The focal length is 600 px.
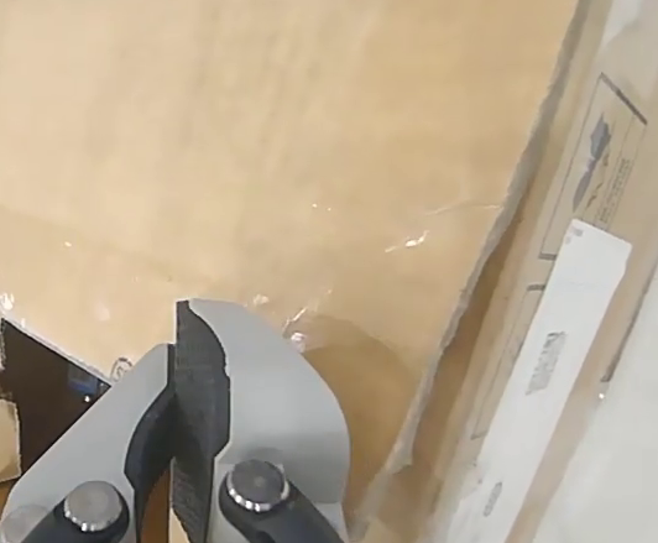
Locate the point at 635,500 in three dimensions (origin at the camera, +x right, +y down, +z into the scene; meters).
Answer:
(0.117, 0.088, 0.244)

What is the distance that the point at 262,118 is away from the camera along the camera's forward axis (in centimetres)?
14.0

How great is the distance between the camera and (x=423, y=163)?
124 mm

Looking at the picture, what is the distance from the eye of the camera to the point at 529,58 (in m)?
0.120

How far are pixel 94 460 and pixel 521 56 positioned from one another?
10.4 cm

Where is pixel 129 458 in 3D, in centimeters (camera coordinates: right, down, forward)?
(-3.2, 3.0, 8.9)

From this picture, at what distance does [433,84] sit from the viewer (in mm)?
127

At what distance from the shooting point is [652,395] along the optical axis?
242 millimetres

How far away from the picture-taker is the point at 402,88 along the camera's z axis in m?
0.128

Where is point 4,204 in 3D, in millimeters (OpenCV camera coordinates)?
(-117, -26, 198)

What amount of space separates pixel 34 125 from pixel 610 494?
0.258 meters

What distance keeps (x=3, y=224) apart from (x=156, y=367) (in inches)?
5.00

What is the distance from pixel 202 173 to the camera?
0.149m

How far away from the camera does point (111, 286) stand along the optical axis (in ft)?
0.541

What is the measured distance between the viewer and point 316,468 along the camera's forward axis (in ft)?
0.305

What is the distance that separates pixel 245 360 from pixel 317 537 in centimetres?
3.4
